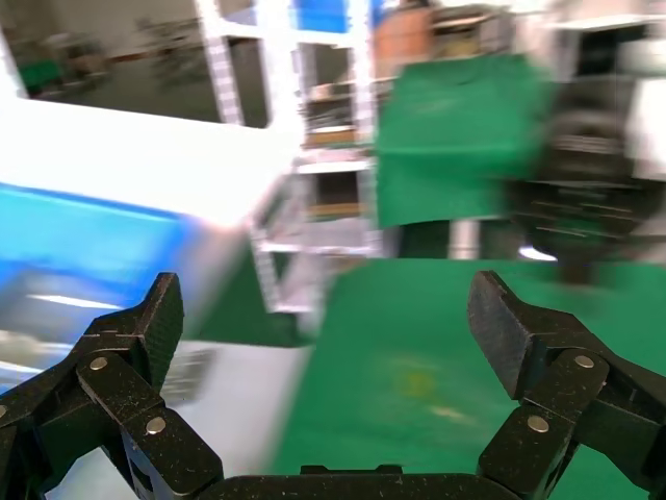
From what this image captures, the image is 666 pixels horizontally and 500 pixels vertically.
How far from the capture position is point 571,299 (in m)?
0.714

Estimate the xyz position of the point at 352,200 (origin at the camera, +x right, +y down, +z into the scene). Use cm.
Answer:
(7.5, -20.5, 190.1)

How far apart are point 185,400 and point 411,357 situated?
38.6cm

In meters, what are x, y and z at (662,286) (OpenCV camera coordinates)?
(0.494, 0.056, 0.724)

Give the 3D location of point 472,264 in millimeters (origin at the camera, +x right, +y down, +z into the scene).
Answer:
(241, 25, 811)

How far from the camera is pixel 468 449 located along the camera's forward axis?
0.520m

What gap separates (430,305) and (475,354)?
0.378 feet

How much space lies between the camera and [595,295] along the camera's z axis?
71.7 centimetres

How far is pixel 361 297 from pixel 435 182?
70.0 centimetres

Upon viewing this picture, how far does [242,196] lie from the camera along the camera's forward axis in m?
0.483

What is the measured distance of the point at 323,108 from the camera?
191.1cm

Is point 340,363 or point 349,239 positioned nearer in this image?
point 340,363

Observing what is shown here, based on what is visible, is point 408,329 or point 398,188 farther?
point 398,188

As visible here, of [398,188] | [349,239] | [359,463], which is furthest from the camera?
[349,239]

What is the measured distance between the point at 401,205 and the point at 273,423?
860 millimetres

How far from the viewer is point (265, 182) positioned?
0.503m

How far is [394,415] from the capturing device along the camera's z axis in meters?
0.562

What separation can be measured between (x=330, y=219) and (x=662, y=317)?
4.356 ft

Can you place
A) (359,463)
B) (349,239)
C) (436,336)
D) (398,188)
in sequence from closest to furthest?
(359,463)
(436,336)
(398,188)
(349,239)

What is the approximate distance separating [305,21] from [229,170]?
1095 mm

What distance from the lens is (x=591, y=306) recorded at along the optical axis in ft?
2.289

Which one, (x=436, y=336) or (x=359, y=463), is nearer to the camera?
(x=359, y=463)

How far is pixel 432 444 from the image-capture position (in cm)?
52.6
